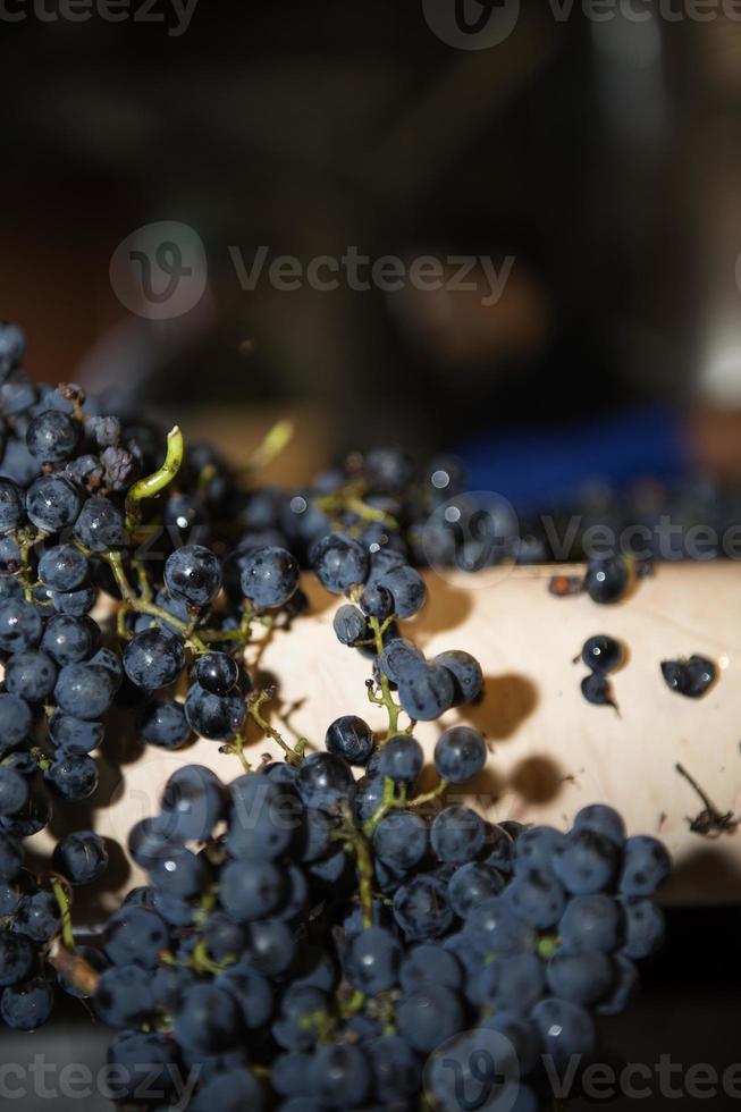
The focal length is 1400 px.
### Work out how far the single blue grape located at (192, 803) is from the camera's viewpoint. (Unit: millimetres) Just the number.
267

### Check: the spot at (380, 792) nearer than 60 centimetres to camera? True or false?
True

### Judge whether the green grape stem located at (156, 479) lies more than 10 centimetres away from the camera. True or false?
True

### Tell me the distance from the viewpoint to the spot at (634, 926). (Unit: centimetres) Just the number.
27.3

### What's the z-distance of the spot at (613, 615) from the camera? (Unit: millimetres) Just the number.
338

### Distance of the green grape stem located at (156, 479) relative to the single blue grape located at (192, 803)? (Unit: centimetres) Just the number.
7.3

